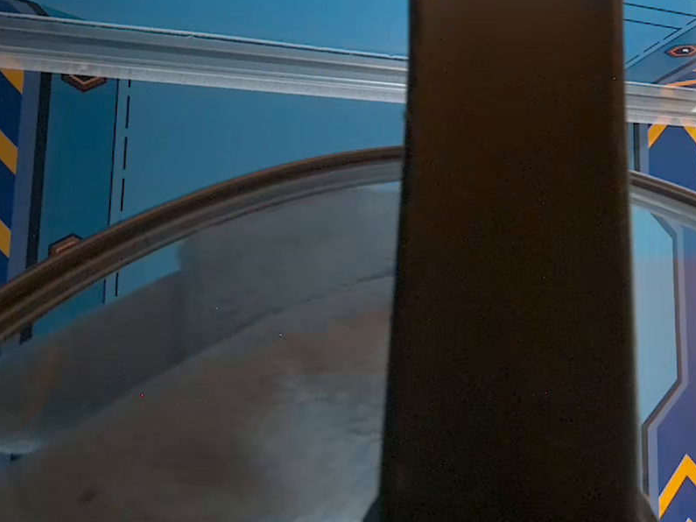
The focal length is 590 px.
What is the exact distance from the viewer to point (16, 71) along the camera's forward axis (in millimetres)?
743

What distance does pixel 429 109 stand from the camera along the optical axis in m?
0.088

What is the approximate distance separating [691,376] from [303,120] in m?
0.659

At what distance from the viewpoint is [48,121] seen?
2.448 ft

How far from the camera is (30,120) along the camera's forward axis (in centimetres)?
74.5

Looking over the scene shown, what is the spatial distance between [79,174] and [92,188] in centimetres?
1.9

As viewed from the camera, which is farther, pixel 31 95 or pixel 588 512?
pixel 31 95

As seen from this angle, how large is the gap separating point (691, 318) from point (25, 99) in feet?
2.939

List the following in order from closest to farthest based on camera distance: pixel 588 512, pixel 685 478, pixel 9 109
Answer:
pixel 588 512 < pixel 9 109 < pixel 685 478

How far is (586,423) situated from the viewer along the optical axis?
2.86 inches

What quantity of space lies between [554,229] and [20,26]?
766mm

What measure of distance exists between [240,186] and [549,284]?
12.0cm

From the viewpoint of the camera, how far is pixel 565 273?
7.7cm

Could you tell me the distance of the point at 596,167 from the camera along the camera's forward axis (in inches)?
3.14

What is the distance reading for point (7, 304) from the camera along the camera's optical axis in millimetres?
167

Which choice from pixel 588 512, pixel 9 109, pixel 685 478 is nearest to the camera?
pixel 588 512

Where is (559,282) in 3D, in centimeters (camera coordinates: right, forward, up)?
(2.9, 7.7, -0.3)

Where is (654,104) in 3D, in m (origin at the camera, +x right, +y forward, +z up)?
(0.454, 0.781, 0.217)

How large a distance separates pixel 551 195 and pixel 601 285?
0.046 ft

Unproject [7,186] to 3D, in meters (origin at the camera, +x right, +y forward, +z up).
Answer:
(-0.346, 0.744, 0.081)

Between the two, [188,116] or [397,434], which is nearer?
[397,434]

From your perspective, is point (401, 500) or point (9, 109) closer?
point (401, 500)

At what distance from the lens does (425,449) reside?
0.077m
